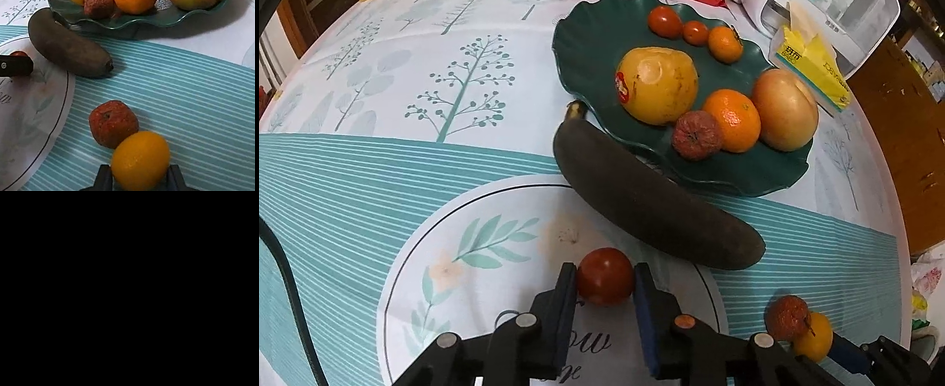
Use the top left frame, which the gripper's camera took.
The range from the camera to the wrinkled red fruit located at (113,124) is 5 inches.
